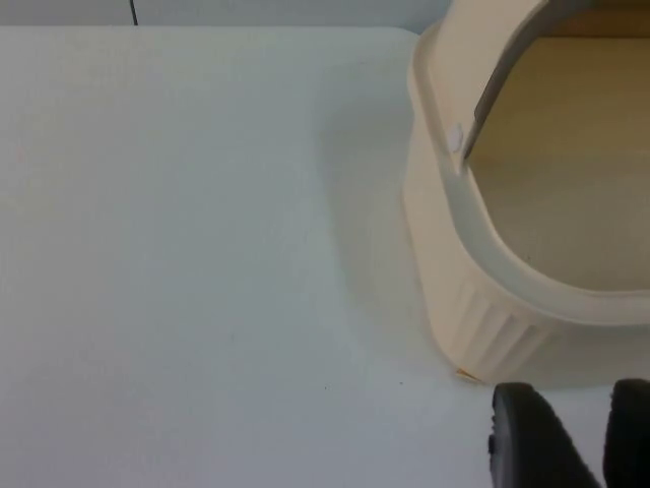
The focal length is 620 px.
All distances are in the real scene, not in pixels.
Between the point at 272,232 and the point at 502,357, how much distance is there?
205 millimetres

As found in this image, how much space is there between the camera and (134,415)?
0.408 metres

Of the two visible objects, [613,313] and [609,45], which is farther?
[609,45]

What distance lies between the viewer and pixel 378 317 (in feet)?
1.520

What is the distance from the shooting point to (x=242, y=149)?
547 mm

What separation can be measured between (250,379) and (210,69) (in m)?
0.321

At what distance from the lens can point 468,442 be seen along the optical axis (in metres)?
0.416

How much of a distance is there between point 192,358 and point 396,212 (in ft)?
0.672

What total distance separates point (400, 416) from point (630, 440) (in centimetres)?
31.6

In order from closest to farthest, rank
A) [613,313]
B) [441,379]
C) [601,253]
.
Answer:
1. [613,313]
2. [441,379]
3. [601,253]

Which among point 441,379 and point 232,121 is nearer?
point 441,379

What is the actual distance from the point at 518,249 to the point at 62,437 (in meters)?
0.360

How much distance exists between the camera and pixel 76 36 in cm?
61.3

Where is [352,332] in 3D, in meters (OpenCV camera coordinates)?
(0.018, 0.057, 0.455)

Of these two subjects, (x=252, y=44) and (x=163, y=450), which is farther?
(x=252, y=44)

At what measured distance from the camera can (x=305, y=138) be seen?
561 millimetres

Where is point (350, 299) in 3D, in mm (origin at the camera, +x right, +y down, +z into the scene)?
(17, 33, 470)

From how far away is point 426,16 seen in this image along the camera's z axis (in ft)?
2.153

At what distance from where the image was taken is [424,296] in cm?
47.6

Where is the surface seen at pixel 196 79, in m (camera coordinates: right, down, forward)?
(-0.125, -0.166, 0.593)

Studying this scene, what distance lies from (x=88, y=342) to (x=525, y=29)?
337mm

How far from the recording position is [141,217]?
498 millimetres

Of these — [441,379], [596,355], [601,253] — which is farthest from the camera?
[601,253]
